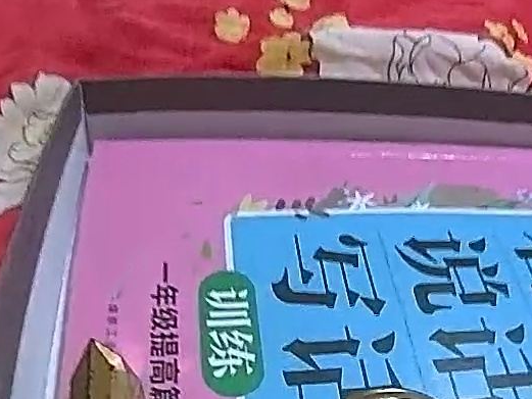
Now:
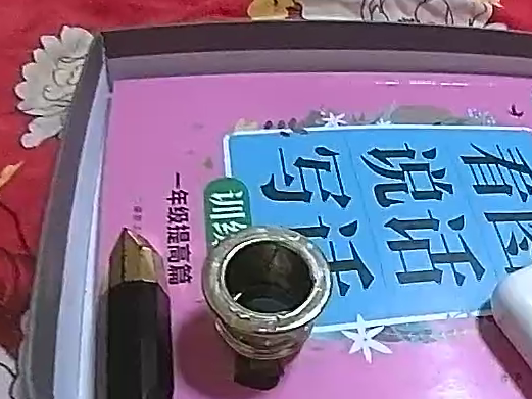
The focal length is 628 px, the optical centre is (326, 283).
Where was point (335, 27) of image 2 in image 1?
[360, 87]
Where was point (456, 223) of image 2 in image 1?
[516, 335]
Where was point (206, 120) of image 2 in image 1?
[205, 196]
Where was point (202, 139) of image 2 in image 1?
[199, 219]
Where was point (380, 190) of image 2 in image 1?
[421, 291]
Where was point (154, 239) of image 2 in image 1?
[132, 352]
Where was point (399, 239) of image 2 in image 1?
[447, 356]
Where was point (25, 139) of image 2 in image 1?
out of view
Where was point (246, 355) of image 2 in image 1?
out of view
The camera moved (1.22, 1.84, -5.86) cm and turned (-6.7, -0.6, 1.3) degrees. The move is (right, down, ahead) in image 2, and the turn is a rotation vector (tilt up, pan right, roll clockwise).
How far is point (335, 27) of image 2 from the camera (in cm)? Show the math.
Same point in image 1: (360, 87)
Lens distortion: too large to triangulate
Estimated depth ~ 32.0 cm
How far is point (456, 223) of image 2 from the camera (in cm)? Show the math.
Same point in image 1: (516, 335)
Lens distortion: too large to triangulate
Estimated depth ~ 27.8 cm
